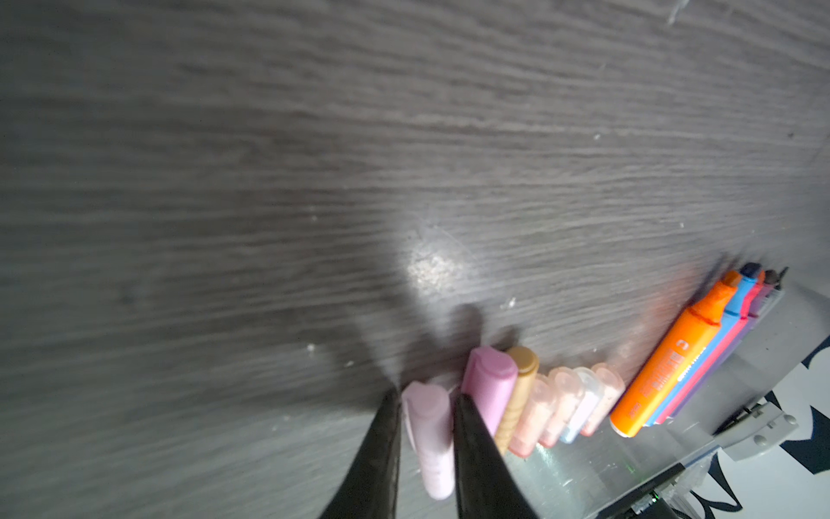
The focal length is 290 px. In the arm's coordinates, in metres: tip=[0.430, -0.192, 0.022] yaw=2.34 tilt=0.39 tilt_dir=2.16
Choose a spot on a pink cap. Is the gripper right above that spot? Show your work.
Pink cap: pixel (491, 372)
Going straight down, the gripper lands at: (423, 415)
Gap right in the picture ≈ 0.020 m
Gap up in the picture ≈ 0.017 m
Picture right, in the arm's axes = (cos(yaw), sin(yaw)) = (cos(2.34), sin(2.34)) = (-0.696, 0.718)
Picture up, in the arm's axes = (-sin(yaw), cos(yaw)) = (-0.718, -0.696)
Move = gap right × picture right + gap up × picture up = 0.020 × (-0.696, 0.718) + 0.017 × (-0.718, -0.696) = (-0.026, 0.003) m
Target = tip + move = (0.430, -0.192) + (-0.026, 0.003) = (0.404, -0.189) m
Distance to move = √((-0.026)² + 0.003²) = 0.026 m
Lined up (within 0.02 m)? 0.026 ≥ 0.02, so no
